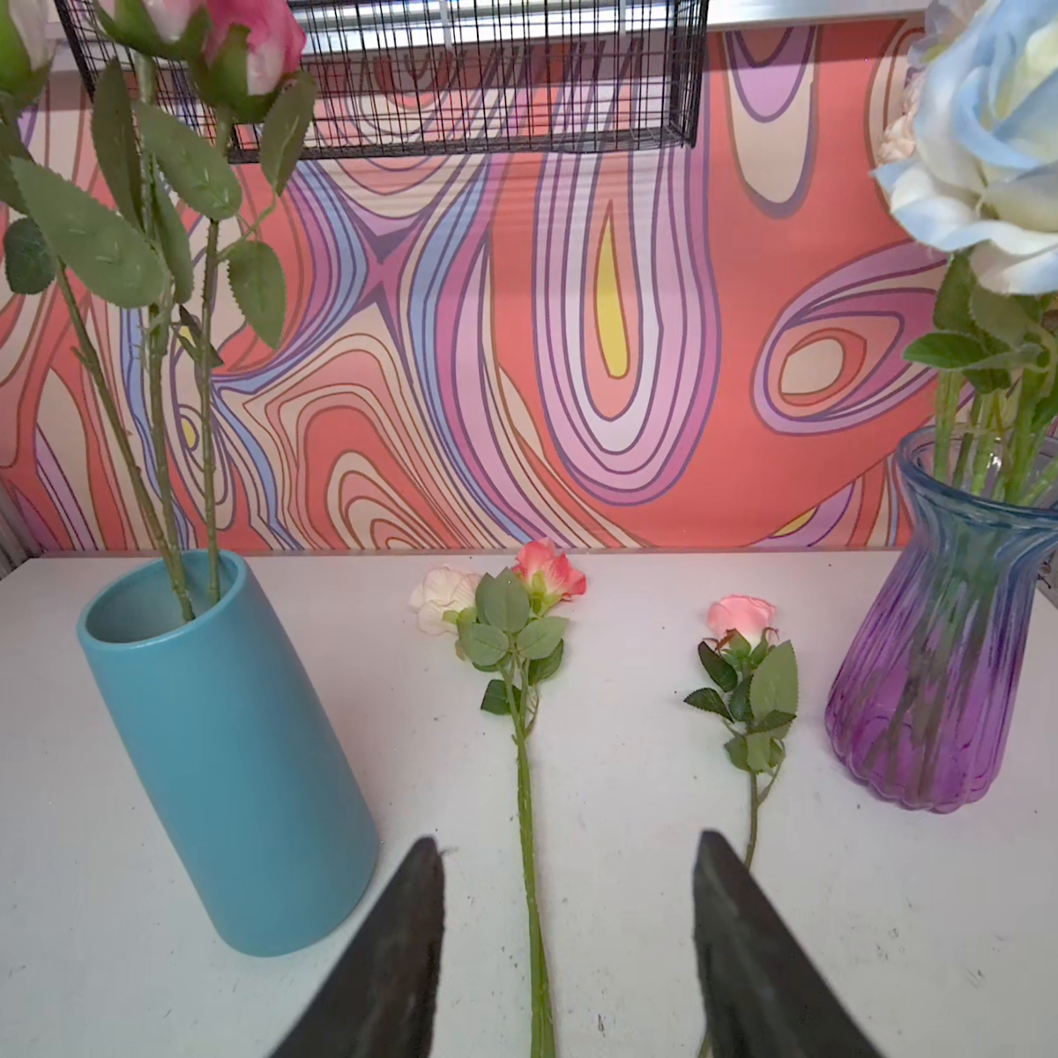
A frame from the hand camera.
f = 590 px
1. From where this photo was taken, how far away is the rose located at [442, 597]?
A: 0.902 m
B: 0.541 m
B
2. How long is the blue vase located at [230, 740], as best you can tell?
A: 0.220 m
B: 0.339 m
C: 0.093 m
D: 0.143 m
A
3. How far off is the blue vase located at [230, 740] from whoever took this picture?
A: 1.114 m
B: 0.272 m
C: 0.550 m
B
